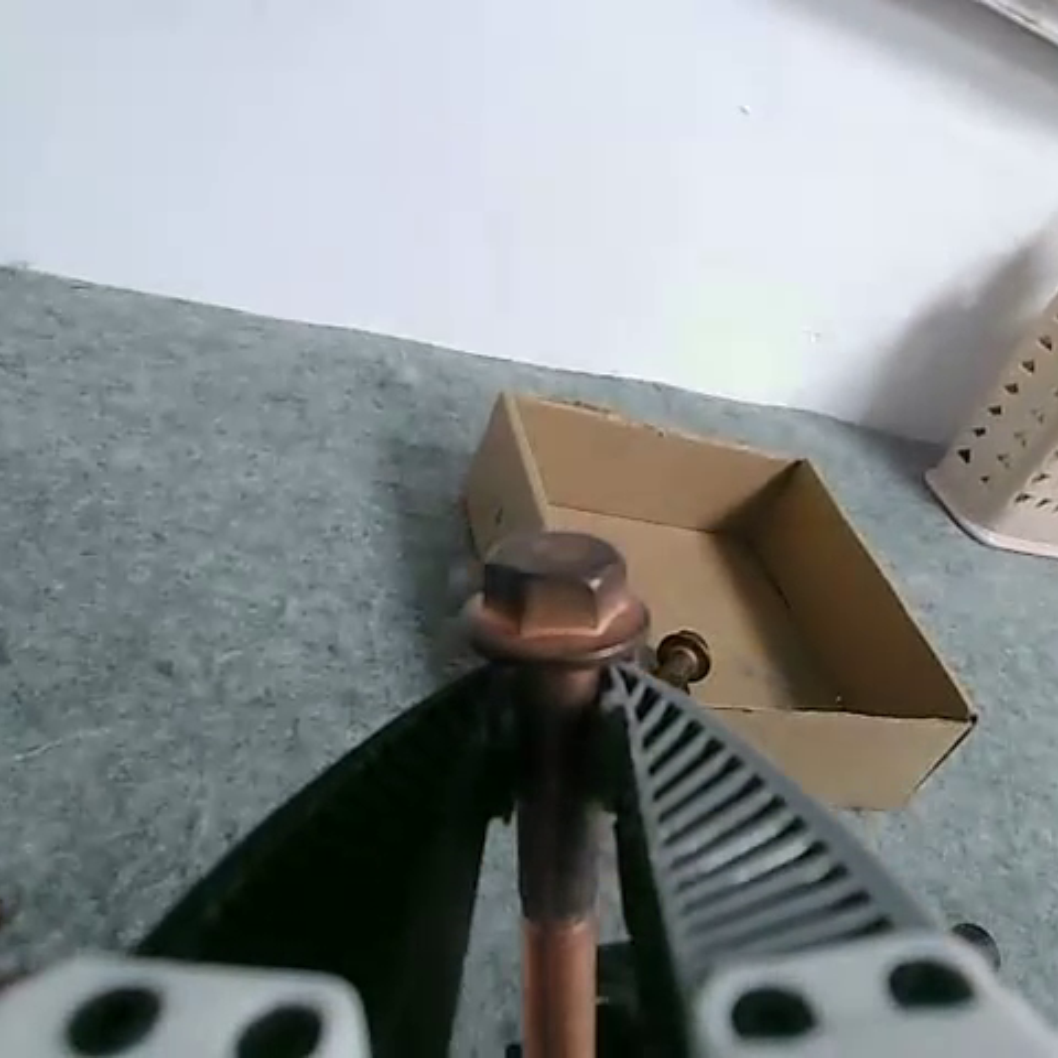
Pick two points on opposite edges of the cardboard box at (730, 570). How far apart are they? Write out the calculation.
Real span ≈ 21.0 cm
Edges: (498, 400), (960, 738)
Span in pixels = sqrt((960 - 498)^2 + (738 - 400)^2) = 572 px
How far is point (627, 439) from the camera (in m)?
0.421
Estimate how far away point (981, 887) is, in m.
0.361
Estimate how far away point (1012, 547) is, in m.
0.590
